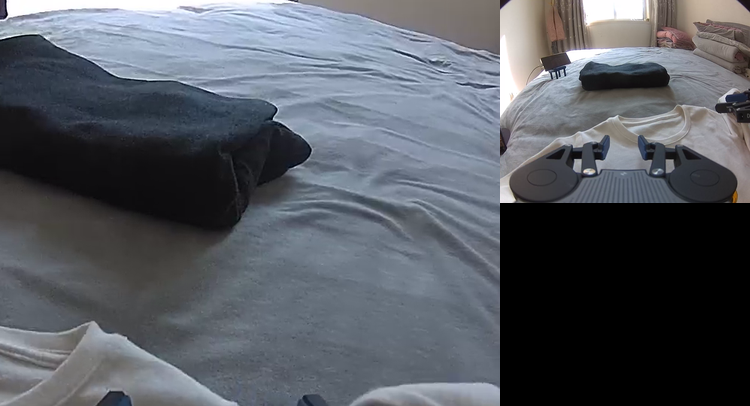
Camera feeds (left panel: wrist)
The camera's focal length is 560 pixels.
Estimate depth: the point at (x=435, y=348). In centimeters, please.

28.4 centimeters

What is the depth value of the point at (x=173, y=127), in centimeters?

36.4 centimeters

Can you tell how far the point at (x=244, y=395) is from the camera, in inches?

9.3 inches

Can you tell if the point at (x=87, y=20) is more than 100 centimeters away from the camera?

no

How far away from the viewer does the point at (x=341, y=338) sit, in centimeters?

27.9 centimeters

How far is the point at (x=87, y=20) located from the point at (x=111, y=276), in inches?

25.2 inches

